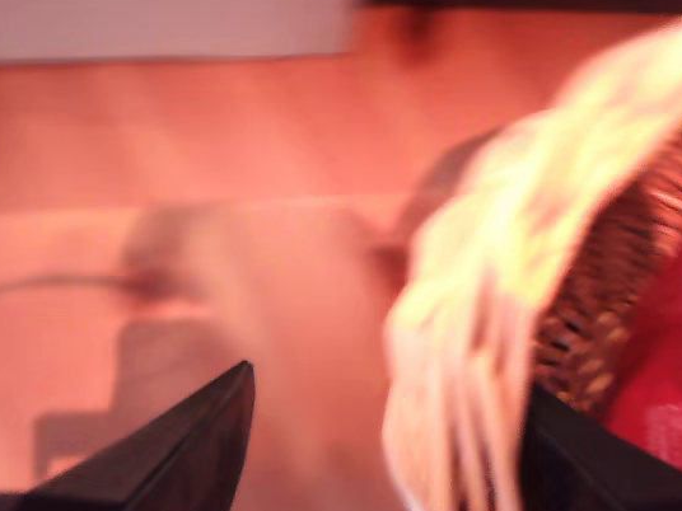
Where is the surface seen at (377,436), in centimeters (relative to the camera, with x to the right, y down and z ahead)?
(1.3, 6.4, 20.3)

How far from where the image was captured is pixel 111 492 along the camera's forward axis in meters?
0.078

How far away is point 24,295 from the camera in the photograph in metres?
0.205

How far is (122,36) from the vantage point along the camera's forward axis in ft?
0.675

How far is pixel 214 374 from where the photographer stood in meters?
0.204

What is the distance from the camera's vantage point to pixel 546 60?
9.20 inches

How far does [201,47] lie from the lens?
0.700ft

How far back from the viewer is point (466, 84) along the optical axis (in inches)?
9.04

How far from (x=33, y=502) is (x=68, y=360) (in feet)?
0.510

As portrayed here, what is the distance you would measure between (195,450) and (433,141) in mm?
161

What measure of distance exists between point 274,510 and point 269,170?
12.1cm

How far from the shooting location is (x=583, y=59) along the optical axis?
0.770 feet

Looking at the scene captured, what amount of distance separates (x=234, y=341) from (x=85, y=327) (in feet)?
0.168

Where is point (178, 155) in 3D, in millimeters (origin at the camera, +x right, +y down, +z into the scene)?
(-60, -37, 218)

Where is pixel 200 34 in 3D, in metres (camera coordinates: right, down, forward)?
(-0.049, -0.078, 0.206)

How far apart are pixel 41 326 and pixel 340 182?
0.383 ft

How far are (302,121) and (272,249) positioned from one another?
5.2cm

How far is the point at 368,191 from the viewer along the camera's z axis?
21.9 cm
